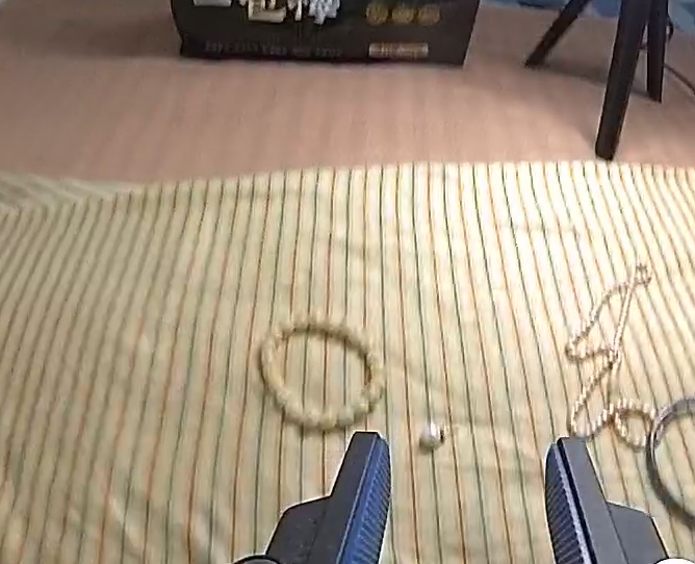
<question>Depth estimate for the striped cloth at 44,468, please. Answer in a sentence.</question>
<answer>I'd estimate 25.6 centimeters.</answer>
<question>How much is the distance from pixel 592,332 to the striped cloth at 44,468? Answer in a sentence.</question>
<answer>My estimate is 27.6 centimeters.</answer>
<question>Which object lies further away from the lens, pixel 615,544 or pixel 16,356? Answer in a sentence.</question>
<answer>Pixel 16,356 is the farther one.</answer>
